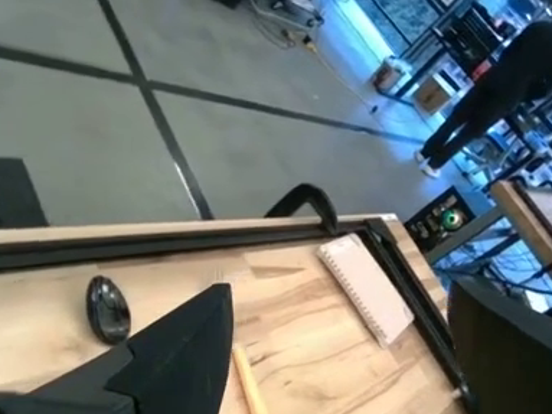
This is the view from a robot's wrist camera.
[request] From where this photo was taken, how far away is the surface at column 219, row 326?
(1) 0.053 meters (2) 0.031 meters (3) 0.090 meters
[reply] 3
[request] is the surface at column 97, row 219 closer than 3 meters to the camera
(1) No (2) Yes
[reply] 2
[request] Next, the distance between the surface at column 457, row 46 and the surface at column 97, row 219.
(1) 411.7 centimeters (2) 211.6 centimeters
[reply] 1
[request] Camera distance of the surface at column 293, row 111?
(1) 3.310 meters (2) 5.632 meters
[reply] 1
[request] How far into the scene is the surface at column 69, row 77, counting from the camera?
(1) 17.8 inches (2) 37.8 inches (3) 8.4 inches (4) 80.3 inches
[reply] 4
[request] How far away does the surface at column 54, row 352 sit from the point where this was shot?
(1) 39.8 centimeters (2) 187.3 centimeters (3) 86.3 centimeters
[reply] 1
